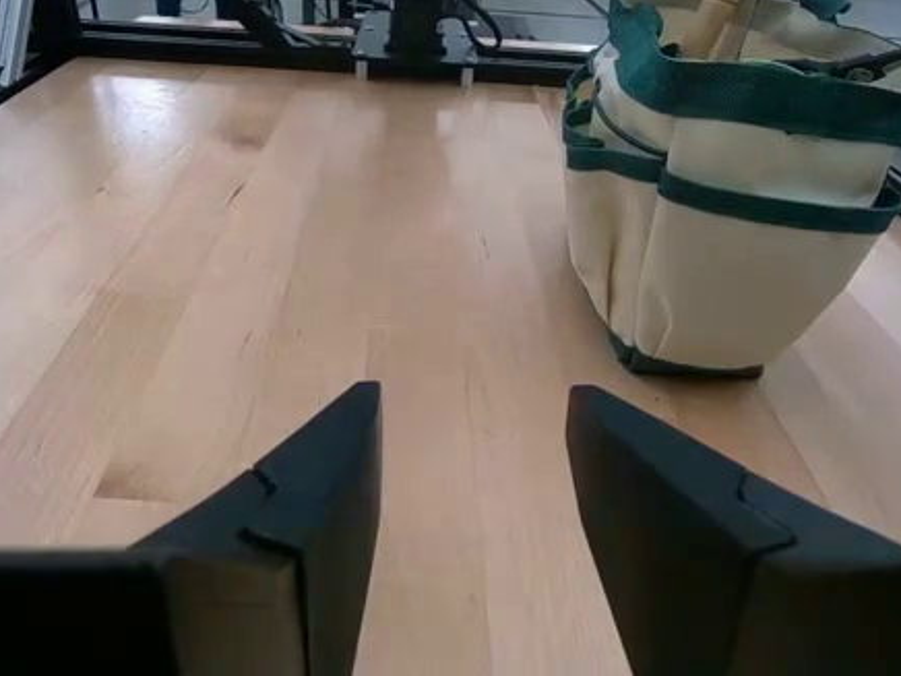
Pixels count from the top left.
### Do you know how far the fingertips are from the bag at (734, 178), in mm? No need to be exact. Write numbers in words.
One hundred eighty-eight millimetres.

